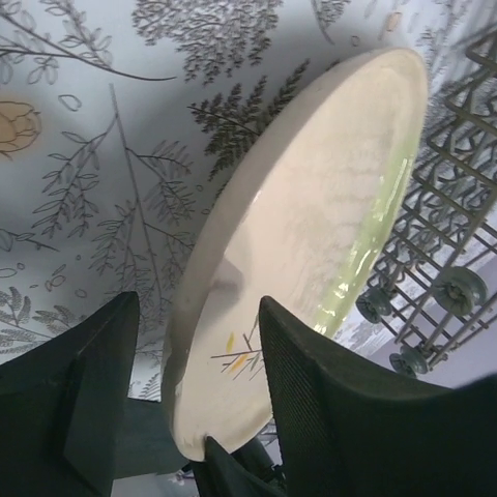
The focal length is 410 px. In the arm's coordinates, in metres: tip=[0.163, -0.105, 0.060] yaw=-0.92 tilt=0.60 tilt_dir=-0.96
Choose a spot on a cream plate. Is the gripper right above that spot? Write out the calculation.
Cream plate: pixel (295, 232)
Spot straight below the gripper: (136, 226)
Offset right in the picture ≈ 0.061 m
Offset up in the picture ≈ -0.010 m
Picture right, in the arm's axes = (cos(yaw), sin(yaw)) = (cos(-0.92), sin(-0.92)) = (0.606, -0.796)
Picture up, in the arm's axes = (-sin(yaw), cos(yaw)) = (0.796, 0.606)
Move = offset right × picture right + offset up × picture up = 0.061 × (0.606, -0.796) + (-0.010) × (0.796, 0.606) = (0.029, -0.055) m
New position = tip + move = (0.163, -0.105) + (0.029, -0.055) = (0.192, -0.160) m
Length of the move = √(0.029² + (-0.055)²) = 0.062 m
Lined up (within 0.02 m)? 0.062 ≥ 0.02, so no
